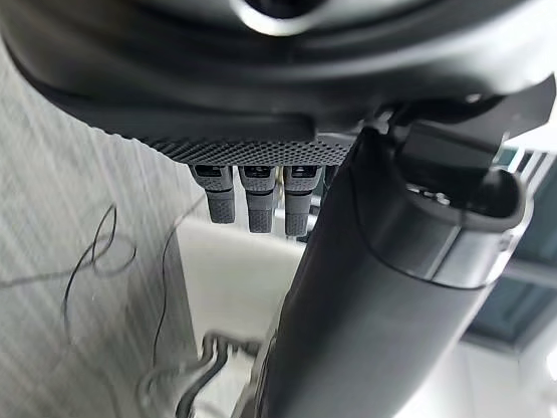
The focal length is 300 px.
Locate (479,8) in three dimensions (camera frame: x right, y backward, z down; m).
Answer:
(0.031, -0.048, -0.031)

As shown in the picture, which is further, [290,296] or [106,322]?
[106,322]

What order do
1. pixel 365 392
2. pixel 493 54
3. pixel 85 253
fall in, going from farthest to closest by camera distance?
pixel 85 253
pixel 365 392
pixel 493 54

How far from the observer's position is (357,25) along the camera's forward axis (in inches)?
2.01

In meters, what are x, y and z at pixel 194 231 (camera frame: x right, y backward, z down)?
(-0.358, -1.300, 0.097)

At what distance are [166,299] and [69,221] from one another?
638 millimetres

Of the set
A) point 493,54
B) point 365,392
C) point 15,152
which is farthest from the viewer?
point 15,152

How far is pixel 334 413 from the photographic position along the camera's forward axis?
3.21 inches

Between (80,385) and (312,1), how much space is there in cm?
126.8

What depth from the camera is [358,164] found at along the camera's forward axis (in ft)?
0.20

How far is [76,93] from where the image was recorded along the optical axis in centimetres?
6.4

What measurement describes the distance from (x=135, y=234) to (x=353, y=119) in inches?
45.68

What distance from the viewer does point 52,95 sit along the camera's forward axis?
0.224 ft

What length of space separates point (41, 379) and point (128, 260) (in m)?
0.40

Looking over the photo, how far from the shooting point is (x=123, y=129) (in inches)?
2.92

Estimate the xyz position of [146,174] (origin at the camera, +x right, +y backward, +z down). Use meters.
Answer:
(-0.464, -1.083, -0.120)

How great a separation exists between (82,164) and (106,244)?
26.9 centimetres

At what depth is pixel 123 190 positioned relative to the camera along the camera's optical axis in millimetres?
1000

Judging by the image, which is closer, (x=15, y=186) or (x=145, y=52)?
(x=145, y=52)

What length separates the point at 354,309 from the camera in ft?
0.21

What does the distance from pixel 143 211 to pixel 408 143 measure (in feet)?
3.81

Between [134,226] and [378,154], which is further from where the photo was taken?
[134,226]

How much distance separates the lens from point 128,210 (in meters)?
1.04
